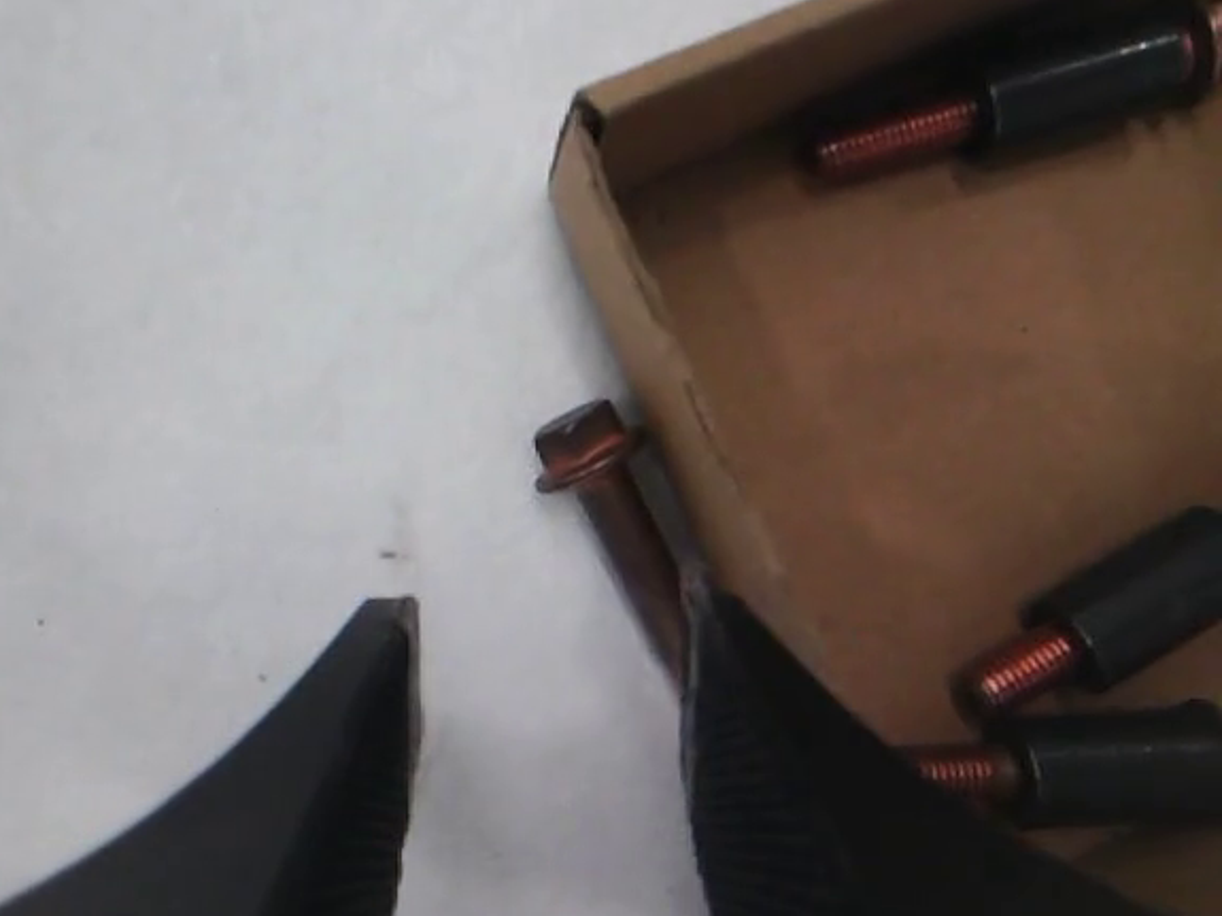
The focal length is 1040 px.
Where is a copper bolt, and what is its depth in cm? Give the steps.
Position in the image: (1036, 662)
Endpoints: (959, 700), (1075, 642)
Size in the image = √((1075 − 959)² + (700 − 642)²) = 130 px
Physical size ≈ 2.2 cm
Depth = focal length × physical size ÷ size in the image = 1040 × 2.2 ÷ 130 = 17.6 cm
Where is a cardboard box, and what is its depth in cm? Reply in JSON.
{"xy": [931, 385], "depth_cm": 19.1}
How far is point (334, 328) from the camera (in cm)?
18.2
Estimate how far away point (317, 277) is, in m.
0.18
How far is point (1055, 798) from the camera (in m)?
0.18
